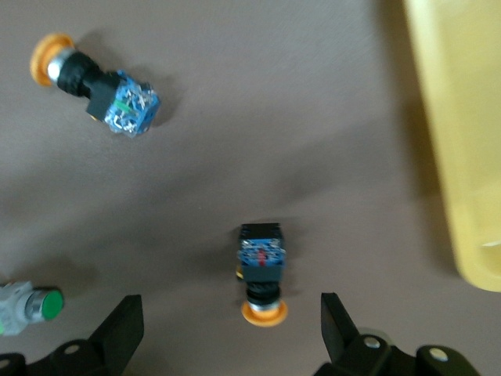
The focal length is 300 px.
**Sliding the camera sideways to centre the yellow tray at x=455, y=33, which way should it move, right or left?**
Right

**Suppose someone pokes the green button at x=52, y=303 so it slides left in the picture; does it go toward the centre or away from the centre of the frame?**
Away from the centre

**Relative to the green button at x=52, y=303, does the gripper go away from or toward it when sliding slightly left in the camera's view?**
Toward

